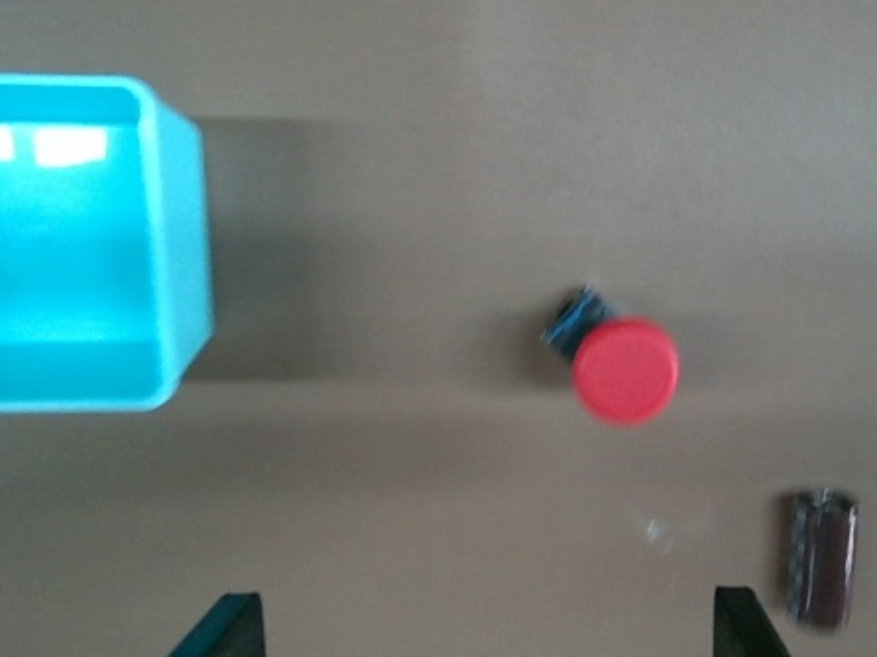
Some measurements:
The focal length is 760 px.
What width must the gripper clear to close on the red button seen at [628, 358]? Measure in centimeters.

Approximately 3.7 cm.

